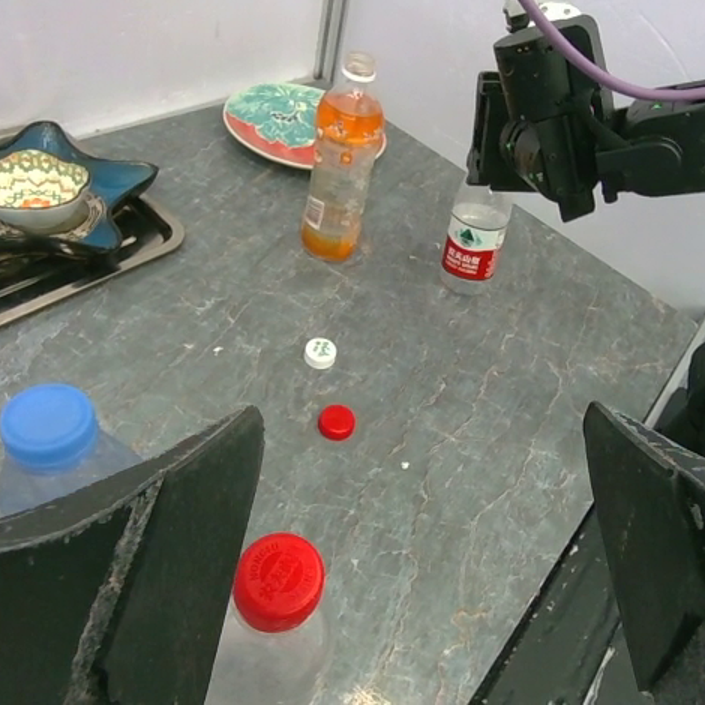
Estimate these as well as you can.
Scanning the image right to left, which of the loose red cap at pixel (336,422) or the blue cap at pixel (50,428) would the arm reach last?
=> The blue cap.
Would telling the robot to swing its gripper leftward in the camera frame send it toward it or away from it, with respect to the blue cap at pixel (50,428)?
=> Toward it.
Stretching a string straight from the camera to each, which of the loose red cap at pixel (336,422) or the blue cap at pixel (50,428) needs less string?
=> The blue cap.
